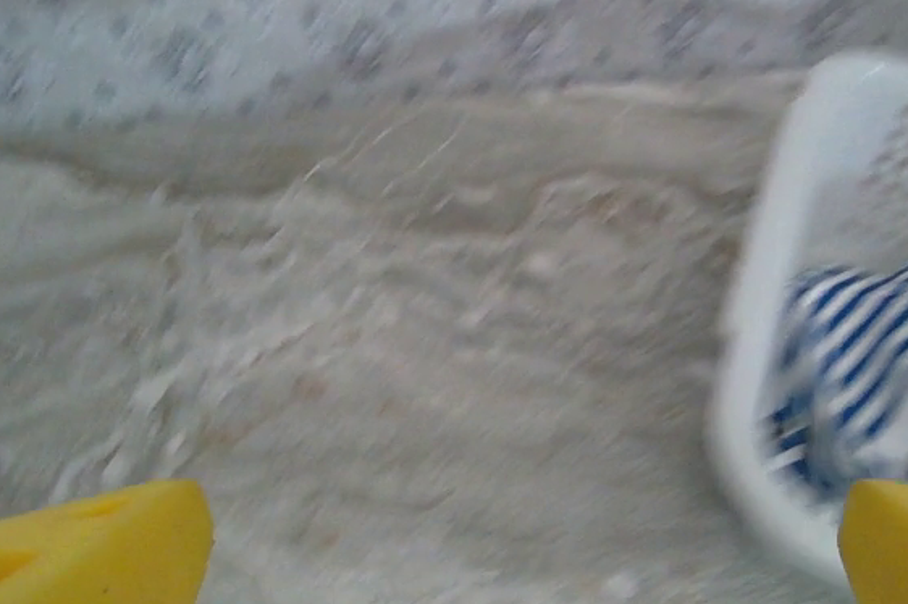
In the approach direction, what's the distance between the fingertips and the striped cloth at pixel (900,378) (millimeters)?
127 mm from the fingertips.
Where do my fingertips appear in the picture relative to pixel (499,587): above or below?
The fingertips appear above pixel (499,587) in the picture.
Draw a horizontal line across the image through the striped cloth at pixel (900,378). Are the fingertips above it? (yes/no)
No.
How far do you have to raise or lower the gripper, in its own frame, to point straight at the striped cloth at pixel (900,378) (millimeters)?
It's 62 mm down.
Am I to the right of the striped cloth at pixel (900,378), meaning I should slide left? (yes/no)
no
